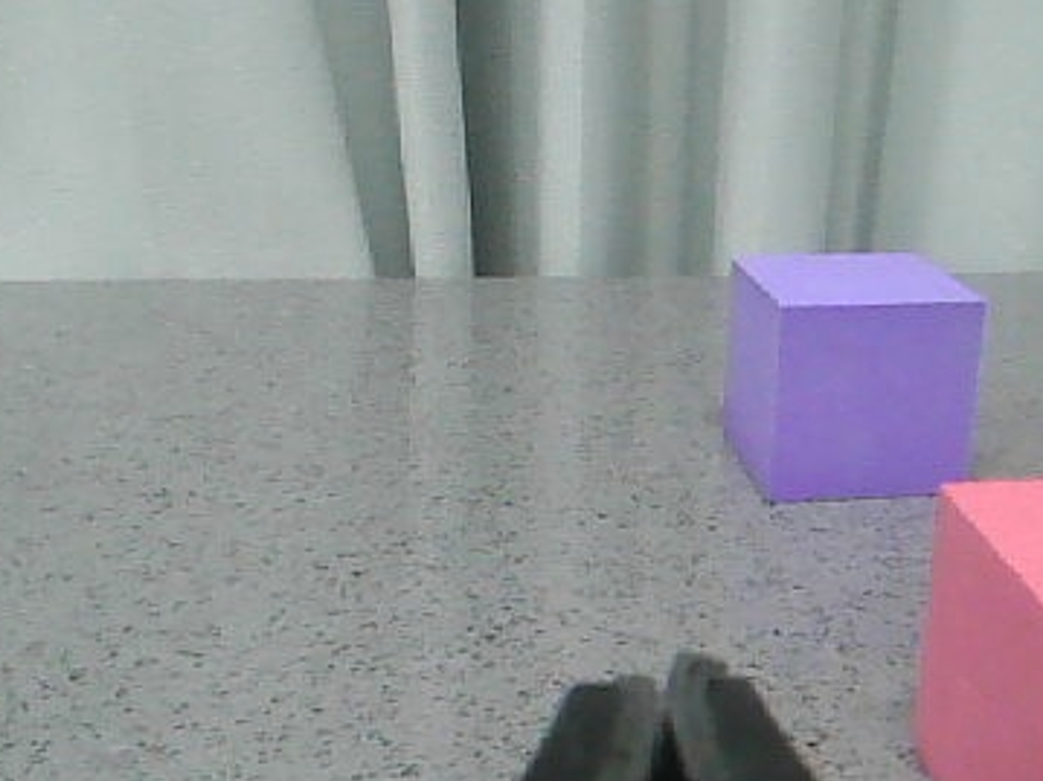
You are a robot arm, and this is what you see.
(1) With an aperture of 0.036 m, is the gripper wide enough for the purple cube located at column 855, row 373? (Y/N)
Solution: N
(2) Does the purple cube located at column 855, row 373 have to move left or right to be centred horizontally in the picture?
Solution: left
